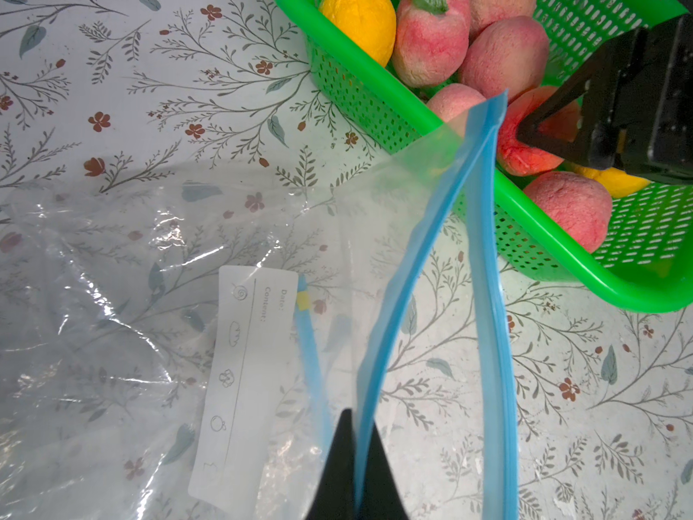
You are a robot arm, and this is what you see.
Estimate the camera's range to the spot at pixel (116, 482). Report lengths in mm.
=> 197 mm
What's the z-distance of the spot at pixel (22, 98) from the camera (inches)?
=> 9.8 in
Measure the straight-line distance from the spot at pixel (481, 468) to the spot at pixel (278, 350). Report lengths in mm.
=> 181 mm
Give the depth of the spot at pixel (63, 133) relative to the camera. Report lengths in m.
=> 0.245 m
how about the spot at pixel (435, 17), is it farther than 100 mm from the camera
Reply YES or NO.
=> YES
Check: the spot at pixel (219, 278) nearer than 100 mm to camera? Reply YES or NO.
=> NO
